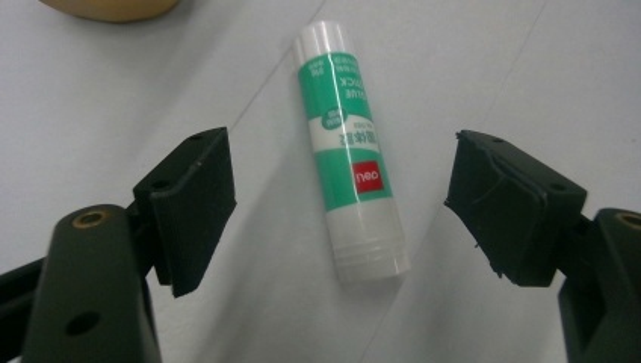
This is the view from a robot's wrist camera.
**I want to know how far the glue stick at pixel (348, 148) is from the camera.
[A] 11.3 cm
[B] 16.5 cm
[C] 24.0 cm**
[A]

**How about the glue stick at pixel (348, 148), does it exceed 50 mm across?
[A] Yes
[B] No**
[B]

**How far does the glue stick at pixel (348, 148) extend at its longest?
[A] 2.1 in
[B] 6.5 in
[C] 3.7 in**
[C]

